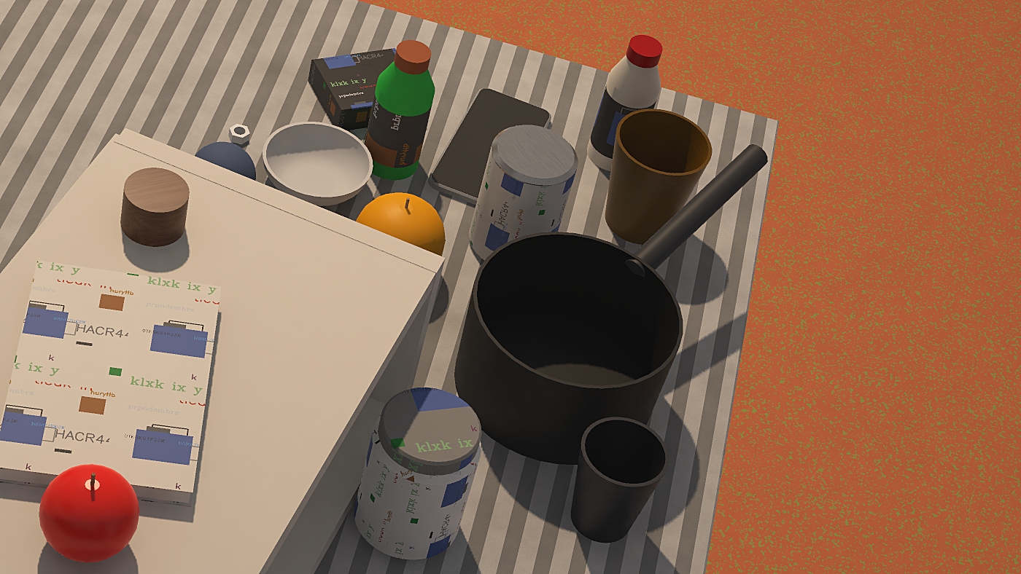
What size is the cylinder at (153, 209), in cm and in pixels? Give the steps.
Physical size ≈ 5.7 cm
Edge pixels: (149, 245), (159, 168)
Size in pixels = sqrt((159 - 149)^2 + (245 - 168)^2) = 78 px
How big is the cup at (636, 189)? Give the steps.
Physical size ≈ 11.8 cm
Edge pixels: (613, 231), (679, 115)
Size in pixels = sqrt((679 - 613)^2 + (231 - 115)^2) = 133 px
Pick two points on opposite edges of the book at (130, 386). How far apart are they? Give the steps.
Physical size ≈ 12.7 cm
Edge pixels: (12, 370), (205, 397)
Size in pixels = sqrt((205 - 12)^2 + (397 - 370)^2) = 195 px
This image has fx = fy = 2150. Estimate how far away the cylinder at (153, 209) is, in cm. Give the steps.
Depth = focal length * physical size / size in pixels = 2150 * 5.7 / 78 = 157.1 cm
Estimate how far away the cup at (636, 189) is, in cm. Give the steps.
Depth = focal length * physical size / size in pixels = 2150 * 11.8 / 133 = 190.8 cm
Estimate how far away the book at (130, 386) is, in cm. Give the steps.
Depth = focal length * physical size / size in pixels = 2150 * 12.7 / 195 = 140.0 cm
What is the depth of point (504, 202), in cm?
179.7
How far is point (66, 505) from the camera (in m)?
1.305
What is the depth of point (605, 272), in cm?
177.7
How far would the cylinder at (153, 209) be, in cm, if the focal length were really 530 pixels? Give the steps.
Depth = focal length * physical size / size in pixels = 530 * 5.7 / 78 = 38.7 cm
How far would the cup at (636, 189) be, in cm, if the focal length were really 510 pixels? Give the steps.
Depth = focal length * physical size / size in pixels = 510 * 11.8 / 133 = 45.2 cm
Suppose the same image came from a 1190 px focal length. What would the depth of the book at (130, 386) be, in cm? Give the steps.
Depth = focal length * physical size / size in pixels = 1190 * 12.7 / 195 = 77.5 cm
